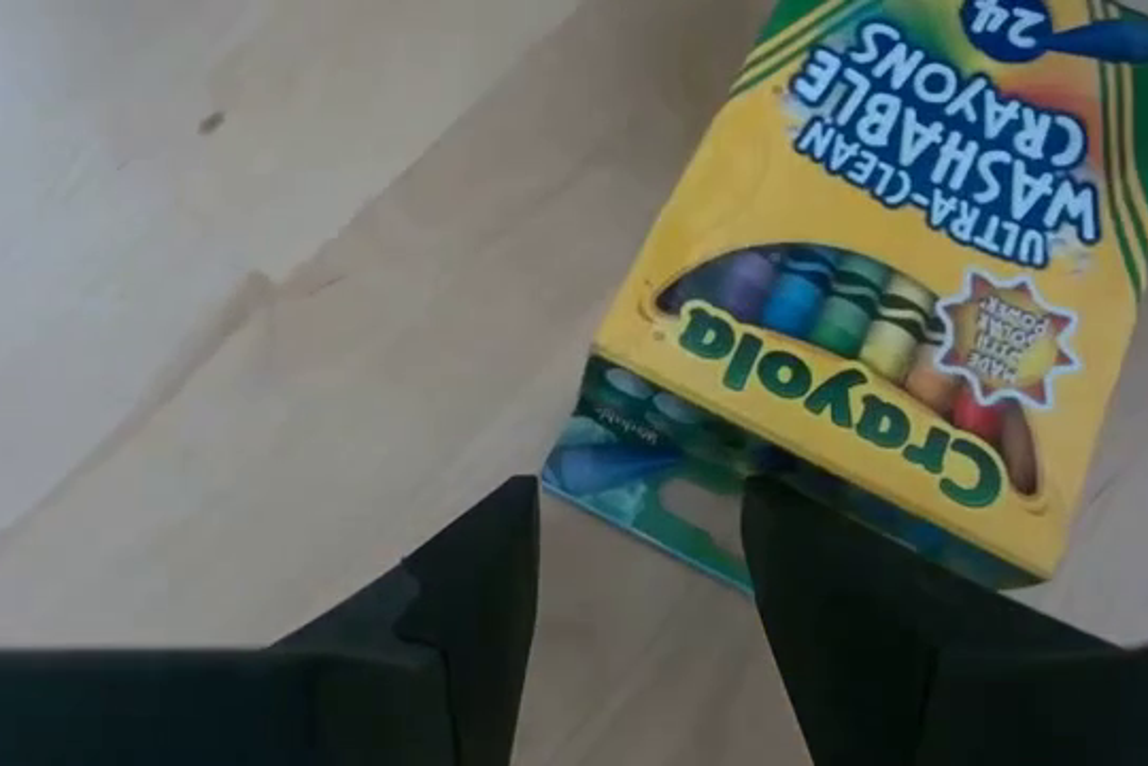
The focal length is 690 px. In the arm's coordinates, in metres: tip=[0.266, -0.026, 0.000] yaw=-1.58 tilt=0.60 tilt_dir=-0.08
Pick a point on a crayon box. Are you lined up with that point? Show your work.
Crayon box: pixel (862, 341)
Where the gripper would land if lowered vertically: (634, 515)
Error right in the image: about 0.032 m
Error up in the image: about 0.024 m
Image right, in the arm's axes = (cos(yaw), sin(yaw)) = (cos(-1.58), sin(-1.58)) = (-0.009, -1.000)
Image up, in the arm's axes = (-sin(yaw), cos(yaw)) = (1.000, -0.009)
Move = error right * image right + error up * image up = 0.032 * (-0.009, -1.000) + 0.024 * (1.000, -0.009) = (0.024, -0.032) m
New position = tip + move = (0.266, -0.026) + (0.024, -0.032) = (0.290, -0.058) m
Distance to move = sqrt(0.024^2 + (-0.032)^2) = 0.040 m
Lined up (within 0.02 m)? 0.040 >= 0.02, so no
